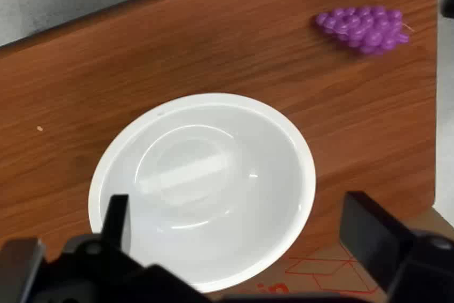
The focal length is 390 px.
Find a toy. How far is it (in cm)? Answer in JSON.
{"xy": [364, 29], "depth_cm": 35.7}
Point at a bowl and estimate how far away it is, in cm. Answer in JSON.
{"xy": [276, 193], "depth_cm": 40.6}
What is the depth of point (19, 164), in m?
0.412
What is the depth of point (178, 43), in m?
0.376
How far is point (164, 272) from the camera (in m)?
0.096
